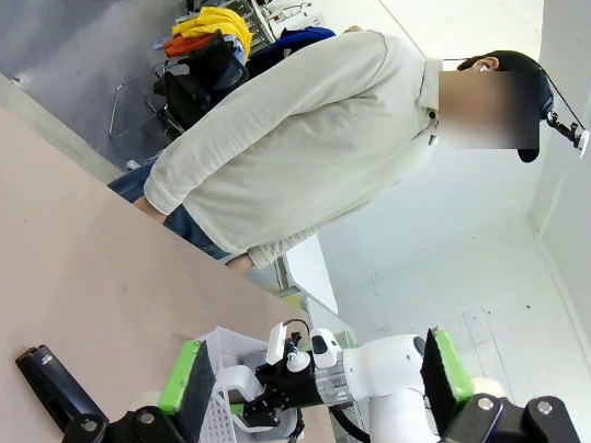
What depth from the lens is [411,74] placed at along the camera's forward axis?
0.767 meters

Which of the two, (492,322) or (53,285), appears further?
(492,322)

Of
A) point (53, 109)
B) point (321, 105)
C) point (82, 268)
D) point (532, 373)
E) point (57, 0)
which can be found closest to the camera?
point (82, 268)

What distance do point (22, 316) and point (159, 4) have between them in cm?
365.0

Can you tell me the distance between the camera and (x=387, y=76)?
0.748 metres

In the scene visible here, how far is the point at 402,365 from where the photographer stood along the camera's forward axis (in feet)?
1.779

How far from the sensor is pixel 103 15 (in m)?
2.234

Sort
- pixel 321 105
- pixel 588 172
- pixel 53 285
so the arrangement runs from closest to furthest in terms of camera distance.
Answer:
pixel 53 285 → pixel 321 105 → pixel 588 172

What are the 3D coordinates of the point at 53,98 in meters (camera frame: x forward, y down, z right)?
(1.569, -0.592, -1.137)

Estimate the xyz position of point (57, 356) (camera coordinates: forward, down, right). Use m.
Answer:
(0.400, 0.161, -0.288)

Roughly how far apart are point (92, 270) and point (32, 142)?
21.1cm

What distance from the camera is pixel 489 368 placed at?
8.907ft

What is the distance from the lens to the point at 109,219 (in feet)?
1.971

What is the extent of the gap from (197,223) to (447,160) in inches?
86.63

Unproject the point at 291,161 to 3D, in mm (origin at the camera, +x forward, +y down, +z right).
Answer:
(820, -125, -9)

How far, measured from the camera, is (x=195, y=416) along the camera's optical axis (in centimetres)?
11.2

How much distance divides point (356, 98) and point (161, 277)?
51.2 centimetres

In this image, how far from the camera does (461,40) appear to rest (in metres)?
2.758

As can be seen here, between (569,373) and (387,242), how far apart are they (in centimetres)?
189.0

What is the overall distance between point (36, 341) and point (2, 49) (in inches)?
64.84

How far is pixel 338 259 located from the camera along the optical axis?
320.1 cm

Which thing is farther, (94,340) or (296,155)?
(296,155)

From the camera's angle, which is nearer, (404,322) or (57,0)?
(57,0)
